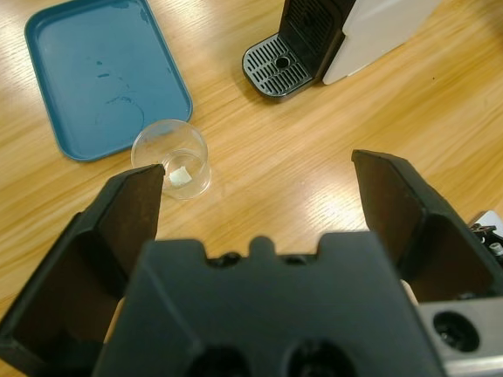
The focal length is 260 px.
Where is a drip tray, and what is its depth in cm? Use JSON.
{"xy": [272, 67], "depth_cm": 35.1}
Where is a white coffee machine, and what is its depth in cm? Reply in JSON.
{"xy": [352, 10], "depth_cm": 24.5}
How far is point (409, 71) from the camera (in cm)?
39.9
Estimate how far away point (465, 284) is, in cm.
6.7
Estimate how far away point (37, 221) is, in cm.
30.5
